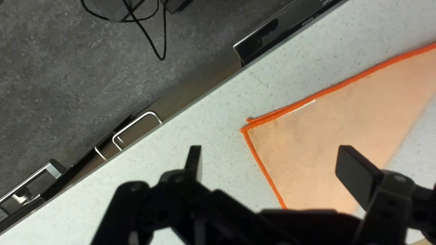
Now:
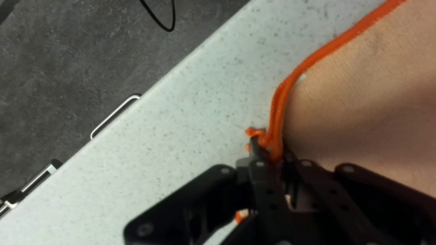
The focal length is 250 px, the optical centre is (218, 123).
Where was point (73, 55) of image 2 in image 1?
[53, 61]
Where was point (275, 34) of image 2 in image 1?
[244, 94]
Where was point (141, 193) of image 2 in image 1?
hidden
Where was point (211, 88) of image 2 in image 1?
[211, 116]
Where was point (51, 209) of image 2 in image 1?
[101, 187]
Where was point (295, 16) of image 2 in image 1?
[253, 87]
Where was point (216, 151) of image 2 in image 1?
[212, 148]
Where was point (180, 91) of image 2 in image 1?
[195, 117]
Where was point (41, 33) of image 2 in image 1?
[20, 39]
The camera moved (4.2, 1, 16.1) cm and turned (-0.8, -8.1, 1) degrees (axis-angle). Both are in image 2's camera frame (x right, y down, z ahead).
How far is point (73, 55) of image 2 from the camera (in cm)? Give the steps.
Same point in image 1: (53, 61)
Lens distortion: small
Corrected for the turn = (53, 61) rotated by (0.8, 8.1, -1) degrees = (98, 65)
Disparity in x = 98 - 73 = 25 px
Pixels from centre = 98 - 218 = -120 px
Depth = (focal length * move right - pixels from centre * move ahead) / disparity = (250 * 4.2 - (-120) * 16.1) / 25 = (1050 - (-1932)) / 25 = 2982 / 25 = 119.3 cm
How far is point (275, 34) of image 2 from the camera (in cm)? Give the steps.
Same point in image 1: (244, 94)
Lens distortion: small
Corrected for the turn = (244, 94) rotated by (0.8, 8.1, -1) degrees = (280, 89)
Disparity in y = 89 - 34 = 55 px
Pixels from centre = 89 - 123 = -34 px
Depth = (focal length * move down - pixels from centre * move ahead) / disparity = (250 * 1 - (-34) * 16.1) / 55 = (250 - (-547.4)) / 55 = 797.4 / 55 = 14.5 cm
